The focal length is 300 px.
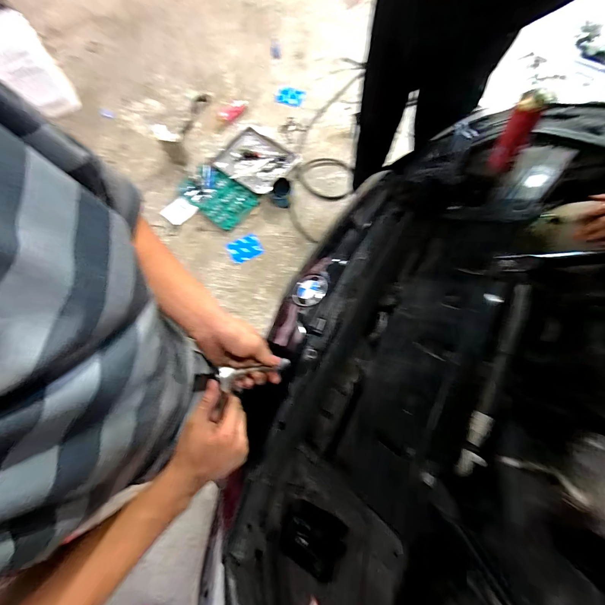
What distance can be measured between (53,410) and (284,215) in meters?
1.532

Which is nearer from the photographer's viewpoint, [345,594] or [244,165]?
[345,594]

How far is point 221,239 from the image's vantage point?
5.327 ft

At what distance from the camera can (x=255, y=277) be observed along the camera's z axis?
157.2 centimetres

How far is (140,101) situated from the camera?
75.06 inches

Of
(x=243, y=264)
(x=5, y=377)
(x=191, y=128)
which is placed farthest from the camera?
(x=191, y=128)

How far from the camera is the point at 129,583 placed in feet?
4.146

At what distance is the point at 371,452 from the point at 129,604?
1.455 meters

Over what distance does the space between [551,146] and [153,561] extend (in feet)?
6.650

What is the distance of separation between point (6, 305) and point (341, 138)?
76.25 inches

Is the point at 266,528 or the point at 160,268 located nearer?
the point at 160,268

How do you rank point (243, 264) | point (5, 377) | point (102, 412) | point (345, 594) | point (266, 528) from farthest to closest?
point (243, 264) → point (266, 528) → point (345, 594) → point (102, 412) → point (5, 377)

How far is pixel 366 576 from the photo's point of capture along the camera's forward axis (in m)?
0.527

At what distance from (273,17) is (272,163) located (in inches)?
47.00

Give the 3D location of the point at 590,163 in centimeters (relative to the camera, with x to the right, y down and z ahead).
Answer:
(72.9, -35.2, 75.4)

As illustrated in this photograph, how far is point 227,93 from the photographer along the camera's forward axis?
1870 mm

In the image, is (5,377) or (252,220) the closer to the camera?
(5,377)

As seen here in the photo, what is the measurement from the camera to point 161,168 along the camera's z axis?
178.1 centimetres

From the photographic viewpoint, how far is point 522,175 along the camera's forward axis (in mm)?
749

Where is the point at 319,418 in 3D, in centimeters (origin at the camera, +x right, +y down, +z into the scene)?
(3.5, 24.8, 63.7)

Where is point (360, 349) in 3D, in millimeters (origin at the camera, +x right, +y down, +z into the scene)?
(126, 102, 653)

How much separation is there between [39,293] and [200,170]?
5.774 ft

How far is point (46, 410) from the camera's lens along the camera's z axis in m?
0.219
